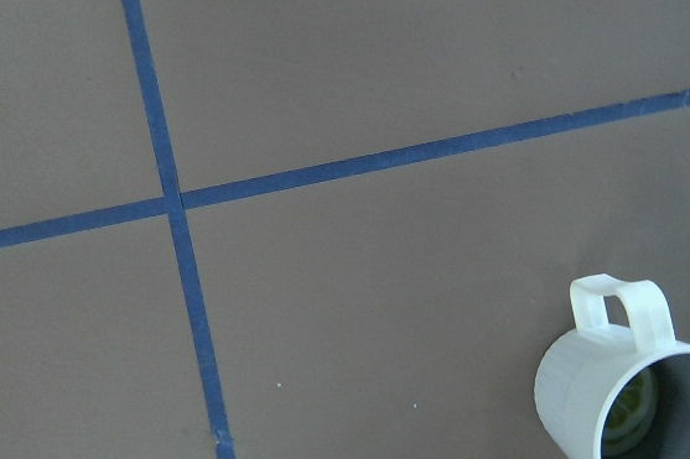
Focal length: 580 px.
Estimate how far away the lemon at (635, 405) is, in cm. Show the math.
Real span ≈ 5.4 cm
Edges: (613, 456), (652, 370)
Span in pixels = √((652 - 613)² + (456 - 370)²) = 94 px
Depth = focal length · real span / span in pixels = 580 · 5.4 / 94 = 33.3 cm
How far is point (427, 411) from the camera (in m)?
0.336
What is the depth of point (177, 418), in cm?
32.7
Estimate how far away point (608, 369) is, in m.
0.264
